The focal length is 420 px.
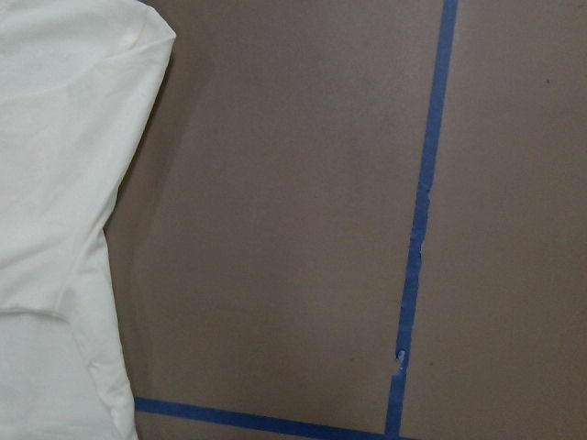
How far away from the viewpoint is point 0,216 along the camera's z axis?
30.6 cm

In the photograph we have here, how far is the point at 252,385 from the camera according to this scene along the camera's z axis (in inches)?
11.63

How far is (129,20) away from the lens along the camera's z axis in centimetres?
31.5

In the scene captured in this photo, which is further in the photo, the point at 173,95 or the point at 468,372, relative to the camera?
the point at 173,95

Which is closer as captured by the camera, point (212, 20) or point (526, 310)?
point (526, 310)

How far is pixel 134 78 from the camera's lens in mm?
306

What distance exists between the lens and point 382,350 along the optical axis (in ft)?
0.966

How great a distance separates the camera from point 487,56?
0.305 metres

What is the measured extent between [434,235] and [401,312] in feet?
0.193

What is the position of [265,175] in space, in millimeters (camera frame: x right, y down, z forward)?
(-21, -31, 305)

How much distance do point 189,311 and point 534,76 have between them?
29.7cm

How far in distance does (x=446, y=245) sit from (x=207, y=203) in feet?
0.562

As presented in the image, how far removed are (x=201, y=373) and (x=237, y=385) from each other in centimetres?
2.6

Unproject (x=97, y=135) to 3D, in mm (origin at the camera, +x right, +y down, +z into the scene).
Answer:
(-144, -61, 310)

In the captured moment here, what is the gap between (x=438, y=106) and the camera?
0.996 ft

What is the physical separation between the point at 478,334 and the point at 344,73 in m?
0.207

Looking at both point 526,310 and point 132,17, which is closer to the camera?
point 526,310

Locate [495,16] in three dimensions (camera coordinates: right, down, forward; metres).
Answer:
(0.146, -0.147, 0.306)

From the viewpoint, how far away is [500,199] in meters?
0.298

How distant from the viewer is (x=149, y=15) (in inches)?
12.19

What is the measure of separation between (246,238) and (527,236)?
19.7 centimetres
